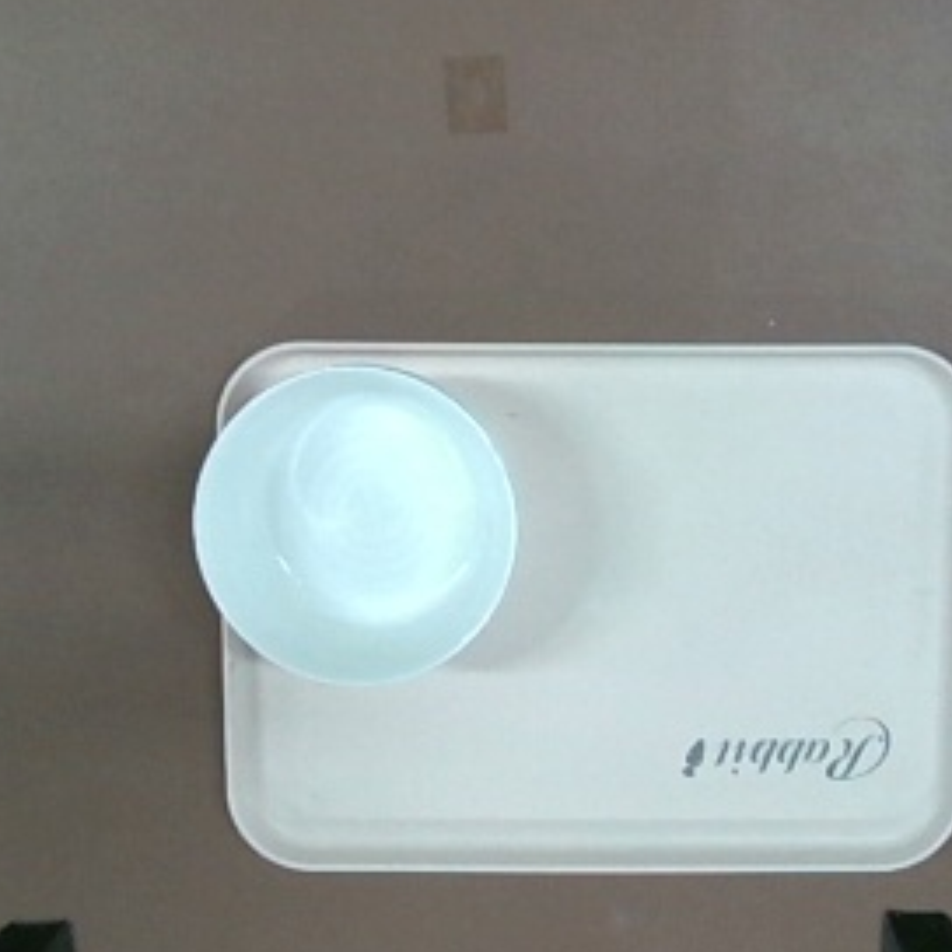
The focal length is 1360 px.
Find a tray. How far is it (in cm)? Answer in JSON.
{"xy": [771, 624], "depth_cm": 56.1}
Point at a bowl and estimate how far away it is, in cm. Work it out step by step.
Location: (355, 523)
Opposite edges: (194, 525), (516, 525)
Apparent size = 516 − 194 = 322 px
Real size ≈ 11.9 cm
Distance from the camera = focal length × real size / apparent size = 1360 × 11.9 / 322 = 50.3 cm
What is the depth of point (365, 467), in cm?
53.8
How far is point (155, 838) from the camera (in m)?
0.572
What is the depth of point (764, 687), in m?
0.564
